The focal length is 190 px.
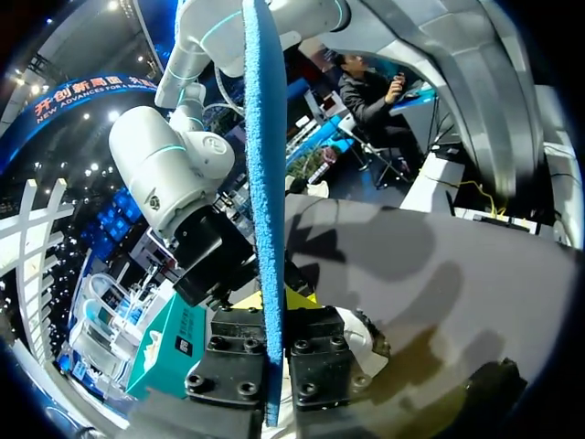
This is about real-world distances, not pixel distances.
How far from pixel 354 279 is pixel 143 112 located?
0.422 meters

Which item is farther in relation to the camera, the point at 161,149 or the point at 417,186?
the point at 417,186

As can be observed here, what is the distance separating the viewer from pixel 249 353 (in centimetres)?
6.2

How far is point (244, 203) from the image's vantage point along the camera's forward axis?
240.9 centimetres

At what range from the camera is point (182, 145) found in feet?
0.689

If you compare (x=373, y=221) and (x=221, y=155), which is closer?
(x=221, y=155)

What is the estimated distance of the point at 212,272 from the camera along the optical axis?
0.506 ft

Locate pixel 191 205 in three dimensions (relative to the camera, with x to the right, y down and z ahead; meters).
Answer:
(-0.105, -0.015, 0.197)

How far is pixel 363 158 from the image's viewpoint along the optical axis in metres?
2.277

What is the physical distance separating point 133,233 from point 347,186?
19.601 ft

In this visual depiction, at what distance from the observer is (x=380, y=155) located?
1.435m

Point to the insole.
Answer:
[264, 183]

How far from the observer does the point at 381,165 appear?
6.225 feet

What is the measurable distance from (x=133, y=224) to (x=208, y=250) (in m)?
6.348

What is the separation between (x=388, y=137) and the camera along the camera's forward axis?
3.804 feet

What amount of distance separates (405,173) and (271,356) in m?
1.775

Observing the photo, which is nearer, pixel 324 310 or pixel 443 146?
pixel 324 310

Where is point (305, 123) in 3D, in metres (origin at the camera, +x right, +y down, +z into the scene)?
(0.276, -1.333, 2.454)
